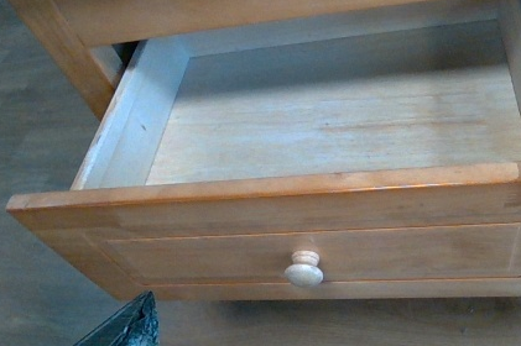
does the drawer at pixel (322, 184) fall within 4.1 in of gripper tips no
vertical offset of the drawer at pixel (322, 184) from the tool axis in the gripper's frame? 2.5 in down
